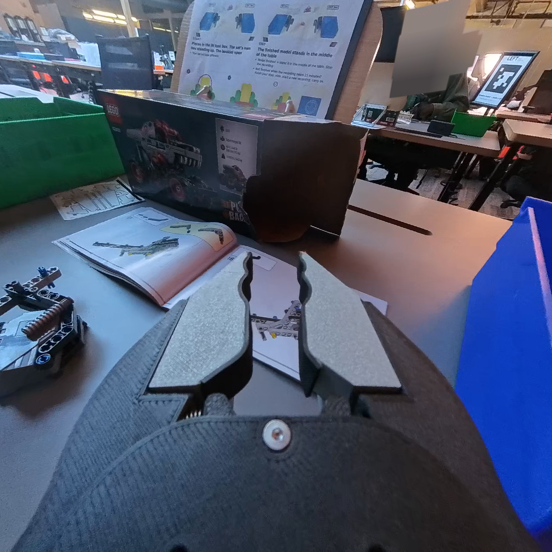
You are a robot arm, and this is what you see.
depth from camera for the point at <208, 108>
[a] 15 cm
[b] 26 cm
[b]
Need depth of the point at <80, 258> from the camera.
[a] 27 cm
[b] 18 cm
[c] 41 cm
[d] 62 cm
[a]
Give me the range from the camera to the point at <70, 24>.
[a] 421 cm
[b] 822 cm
[a]
